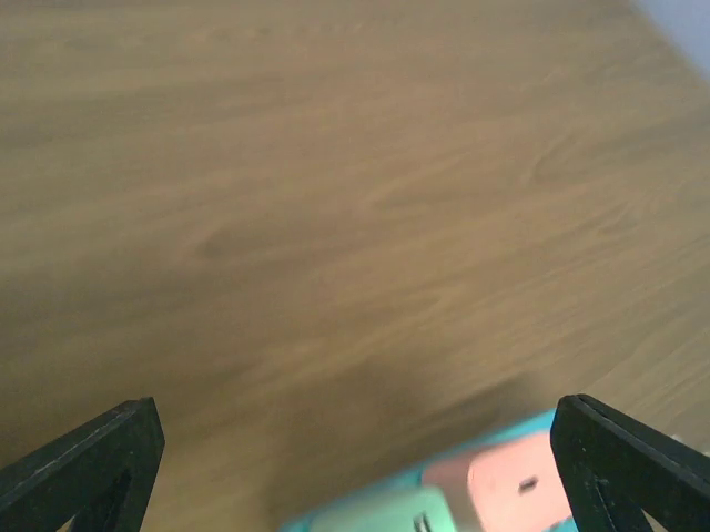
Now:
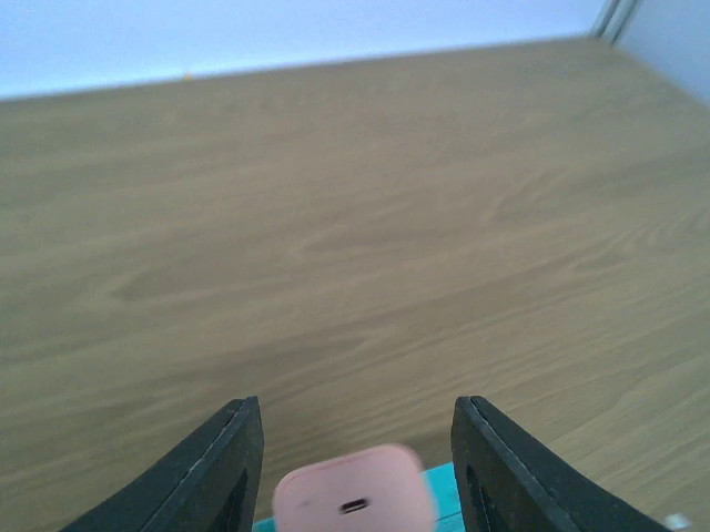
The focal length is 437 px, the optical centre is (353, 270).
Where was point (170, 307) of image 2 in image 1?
[256, 265]
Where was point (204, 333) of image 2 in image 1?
[296, 292]
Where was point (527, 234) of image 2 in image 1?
[560, 196]
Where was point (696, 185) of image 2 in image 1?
[687, 154]
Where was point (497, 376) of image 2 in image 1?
[547, 330]
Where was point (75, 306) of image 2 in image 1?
[160, 263]
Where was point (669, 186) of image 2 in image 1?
[667, 153]
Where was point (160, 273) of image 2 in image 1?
[237, 227]
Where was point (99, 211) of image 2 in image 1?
[152, 153]
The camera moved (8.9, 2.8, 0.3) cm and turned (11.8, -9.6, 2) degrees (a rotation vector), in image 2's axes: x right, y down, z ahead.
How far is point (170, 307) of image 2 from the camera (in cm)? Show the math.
In image 1: (256, 265)
Lens distortion: small
Corrected for the turn = (256, 265) rotated by (-11.8, 9.6, -2) degrees = (331, 357)
Disparity in x = 331 - 170 = 161 px
Pixels from centre = 331 - 353 = -22 px
Depth = (focal length * move right - pixels from centre * move ahead) / disparity = (437 * 8.9 - (-22) * 0.3) / 161 = (3889.3 - (-6.6)) / 161 = 3895.9 / 161 = 24.2 cm
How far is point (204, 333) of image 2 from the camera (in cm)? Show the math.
In image 1: (296, 292)
Lens distortion: small
Corrected for the turn = (296, 292) rotated by (-11.8, 9.6, -2) degrees = (372, 385)
Disparity in x = 372 - 204 = 168 px
Pixels from centre = 372 - 353 = 19 px
Depth = (focal length * move right - pixels from centre * move ahead) / disparity = (437 * 8.9 - 19 * 0.3) / 168 = (3889.3 - 5.7) / 168 = 3883.6 / 168 = 23.1 cm
